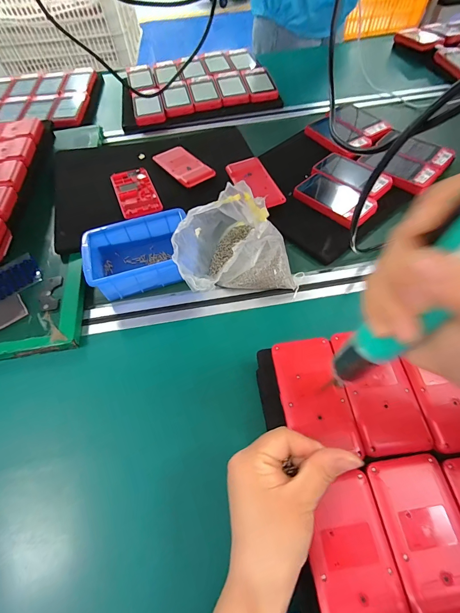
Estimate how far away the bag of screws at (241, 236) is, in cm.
38.6
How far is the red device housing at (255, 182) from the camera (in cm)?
50.4
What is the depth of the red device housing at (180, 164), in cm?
54.0
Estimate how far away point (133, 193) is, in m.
0.501
